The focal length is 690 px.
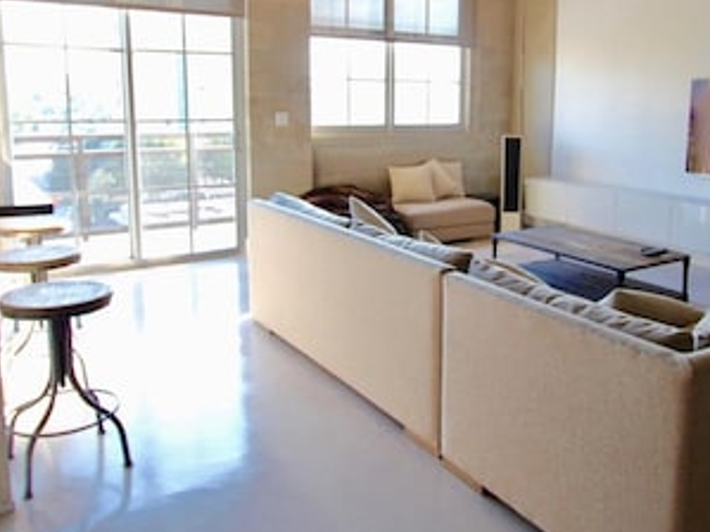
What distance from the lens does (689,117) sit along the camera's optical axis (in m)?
5.27

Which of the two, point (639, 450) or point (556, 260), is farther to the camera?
point (556, 260)

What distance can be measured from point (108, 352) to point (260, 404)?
1118mm

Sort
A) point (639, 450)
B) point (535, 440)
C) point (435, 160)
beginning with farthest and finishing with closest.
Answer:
point (435, 160), point (535, 440), point (639, 450)

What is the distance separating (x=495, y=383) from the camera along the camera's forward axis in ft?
7.48

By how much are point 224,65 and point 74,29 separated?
3.64 feet

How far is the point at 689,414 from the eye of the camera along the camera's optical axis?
1.65 m

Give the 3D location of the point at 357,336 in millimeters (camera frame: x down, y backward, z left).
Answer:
(295, -3126, -30)

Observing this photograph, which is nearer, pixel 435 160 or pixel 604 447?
pixel 604 447

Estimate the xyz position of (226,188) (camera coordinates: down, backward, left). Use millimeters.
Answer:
(-679, -6044, 1049)

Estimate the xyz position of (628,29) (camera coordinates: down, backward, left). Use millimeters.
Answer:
(-2116, -5740, -2457)

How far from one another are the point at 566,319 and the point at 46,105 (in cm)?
455

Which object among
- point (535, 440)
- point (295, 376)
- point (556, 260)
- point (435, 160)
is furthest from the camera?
point (435, 160)

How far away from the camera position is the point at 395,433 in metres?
2.96

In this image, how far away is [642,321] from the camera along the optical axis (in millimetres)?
1916

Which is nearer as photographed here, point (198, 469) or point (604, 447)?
point (604, 447)

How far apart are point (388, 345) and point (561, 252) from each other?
1844 mm

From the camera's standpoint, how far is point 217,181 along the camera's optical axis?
236 inches

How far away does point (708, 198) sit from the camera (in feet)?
17.2

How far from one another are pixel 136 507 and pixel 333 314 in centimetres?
112

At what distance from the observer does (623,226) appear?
18.7ft

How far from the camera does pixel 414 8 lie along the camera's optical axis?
6474 millimetres

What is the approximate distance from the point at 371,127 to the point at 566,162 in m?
1.98
